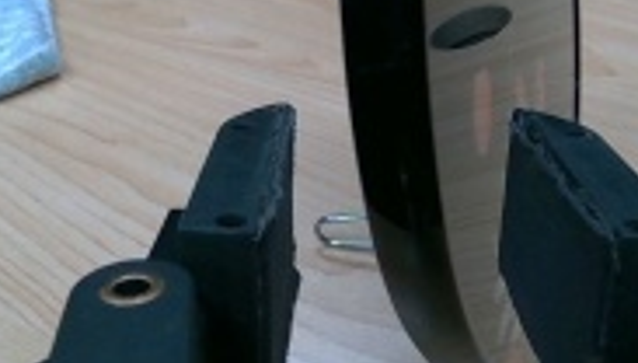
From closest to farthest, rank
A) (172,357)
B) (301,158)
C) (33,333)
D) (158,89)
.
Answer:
(172,357)
(33,333)
(301,158)
(158,89)

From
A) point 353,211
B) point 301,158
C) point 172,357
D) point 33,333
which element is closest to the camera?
point 172,357

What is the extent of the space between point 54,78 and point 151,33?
0.189 feet

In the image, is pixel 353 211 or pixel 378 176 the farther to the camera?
pixel 353 211

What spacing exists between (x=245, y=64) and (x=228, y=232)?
0.996 feet

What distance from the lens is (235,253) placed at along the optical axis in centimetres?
7.7

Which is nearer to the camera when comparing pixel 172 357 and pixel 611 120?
pixel 172 357

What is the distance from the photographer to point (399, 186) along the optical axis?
11.4 cm

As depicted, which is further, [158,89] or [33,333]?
[158,89]

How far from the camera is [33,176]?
0.320 metres

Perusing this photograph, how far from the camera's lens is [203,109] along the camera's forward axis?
346 mm

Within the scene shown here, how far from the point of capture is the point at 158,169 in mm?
317

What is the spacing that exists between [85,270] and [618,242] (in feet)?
0.767

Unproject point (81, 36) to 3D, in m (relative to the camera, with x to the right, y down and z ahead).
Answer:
(-0.128, -0.078, 0.409)

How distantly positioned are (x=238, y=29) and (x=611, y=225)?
13.47 inches

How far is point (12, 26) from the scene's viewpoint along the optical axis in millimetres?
388

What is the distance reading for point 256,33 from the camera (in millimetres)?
396

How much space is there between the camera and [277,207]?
8.5 centimetres

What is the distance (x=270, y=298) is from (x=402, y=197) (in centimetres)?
3.9

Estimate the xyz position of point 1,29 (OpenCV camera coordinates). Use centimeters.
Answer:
(-16.2, -7.8, 38.6)

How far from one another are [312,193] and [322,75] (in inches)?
3.31

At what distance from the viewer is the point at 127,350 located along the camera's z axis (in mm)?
65

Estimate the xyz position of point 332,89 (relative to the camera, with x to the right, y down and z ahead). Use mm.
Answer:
(7, -43, 352)
